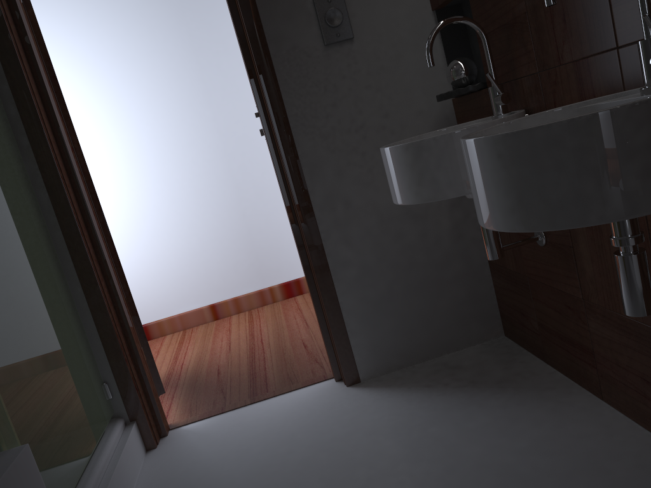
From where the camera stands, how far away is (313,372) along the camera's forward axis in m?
2.40

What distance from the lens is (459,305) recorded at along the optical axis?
2.21 metres

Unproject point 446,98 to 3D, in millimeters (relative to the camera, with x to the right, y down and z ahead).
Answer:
(403, -485, 1874)

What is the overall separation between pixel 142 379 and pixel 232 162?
175 centimetres

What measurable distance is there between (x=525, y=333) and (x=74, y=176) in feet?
5.62

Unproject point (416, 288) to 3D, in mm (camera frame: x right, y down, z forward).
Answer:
(349, 170, 2171)

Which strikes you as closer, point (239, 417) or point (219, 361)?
point (239, 417)

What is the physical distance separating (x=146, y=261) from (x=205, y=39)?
1.42 meters

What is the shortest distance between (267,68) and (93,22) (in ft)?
6.28

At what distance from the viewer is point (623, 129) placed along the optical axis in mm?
809

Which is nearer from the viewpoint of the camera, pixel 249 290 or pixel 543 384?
pixel 543 384

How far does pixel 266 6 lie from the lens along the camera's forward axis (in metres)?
1.95

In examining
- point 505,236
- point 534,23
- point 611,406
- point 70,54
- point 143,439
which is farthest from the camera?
point 70,54

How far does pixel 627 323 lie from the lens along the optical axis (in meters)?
1.41

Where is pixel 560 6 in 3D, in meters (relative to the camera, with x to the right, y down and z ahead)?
(0.54, -0.55, 1.30)

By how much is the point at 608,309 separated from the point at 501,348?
717mm

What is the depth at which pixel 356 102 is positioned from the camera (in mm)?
2039

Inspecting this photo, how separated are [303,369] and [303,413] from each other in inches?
15.8

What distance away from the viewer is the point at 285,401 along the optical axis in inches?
87.0

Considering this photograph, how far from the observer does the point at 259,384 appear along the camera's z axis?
2438 millimetres

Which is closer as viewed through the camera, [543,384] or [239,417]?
[543,384]

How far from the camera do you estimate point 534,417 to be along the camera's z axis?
5.41 feet

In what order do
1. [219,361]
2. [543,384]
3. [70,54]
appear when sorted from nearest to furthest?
[543,384], [219,361], [70,54]
